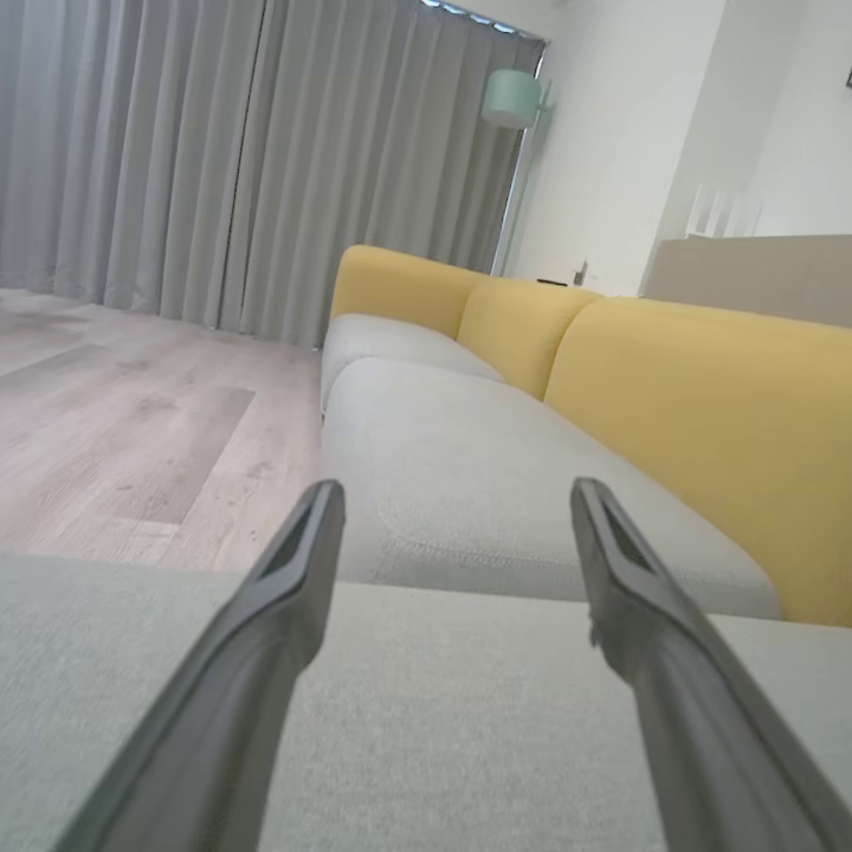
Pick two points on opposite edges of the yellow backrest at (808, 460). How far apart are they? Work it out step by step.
Physical span ≈ 42.0 cm
Opposite edges: (782, 604), (834, 327)
Apparent span = √((834 − 782)² + (604 − 327)²) = 282 px
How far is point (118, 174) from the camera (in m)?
3.071
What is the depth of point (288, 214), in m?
3.306
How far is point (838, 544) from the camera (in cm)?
72.8
